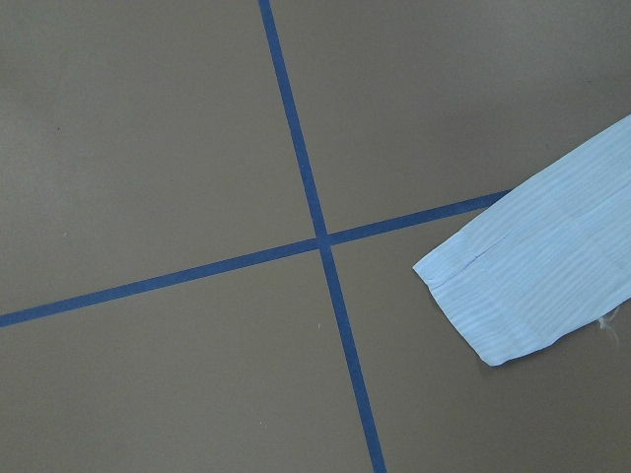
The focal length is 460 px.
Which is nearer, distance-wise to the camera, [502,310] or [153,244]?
[502,310]

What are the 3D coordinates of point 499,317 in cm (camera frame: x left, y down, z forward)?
(-14.7, 6.3, 36.7)

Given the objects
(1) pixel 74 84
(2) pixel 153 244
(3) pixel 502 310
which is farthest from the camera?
(1) pixel 74 84

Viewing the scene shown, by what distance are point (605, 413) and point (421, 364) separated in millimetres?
146

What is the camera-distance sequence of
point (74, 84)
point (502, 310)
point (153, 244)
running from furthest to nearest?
1. point (74, 84)
2. point (153, 244)
3. point (502, 310)

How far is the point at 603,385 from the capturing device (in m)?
0.359

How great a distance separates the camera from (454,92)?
399 millimetres

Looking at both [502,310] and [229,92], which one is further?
[229,92]

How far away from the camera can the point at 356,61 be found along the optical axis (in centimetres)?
40.8

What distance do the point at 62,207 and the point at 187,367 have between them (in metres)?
0.180

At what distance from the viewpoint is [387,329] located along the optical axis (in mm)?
374

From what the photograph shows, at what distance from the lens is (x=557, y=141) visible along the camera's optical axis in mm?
388

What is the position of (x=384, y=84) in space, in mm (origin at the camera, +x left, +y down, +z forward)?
(-60, -137, 404)

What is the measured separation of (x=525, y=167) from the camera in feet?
1.269

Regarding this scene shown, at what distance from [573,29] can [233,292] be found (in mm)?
375

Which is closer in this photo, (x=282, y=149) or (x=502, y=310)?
(x=502, y=310)

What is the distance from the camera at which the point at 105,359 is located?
0.383m

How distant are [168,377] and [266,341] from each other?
87 millimetres

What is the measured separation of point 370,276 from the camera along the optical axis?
38.1 centimetres

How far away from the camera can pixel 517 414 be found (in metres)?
0.359

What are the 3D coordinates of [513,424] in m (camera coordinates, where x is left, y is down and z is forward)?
(-0.154, 0.145, 0.359)

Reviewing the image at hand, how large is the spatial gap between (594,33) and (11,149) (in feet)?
1.739

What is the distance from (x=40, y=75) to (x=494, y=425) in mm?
499
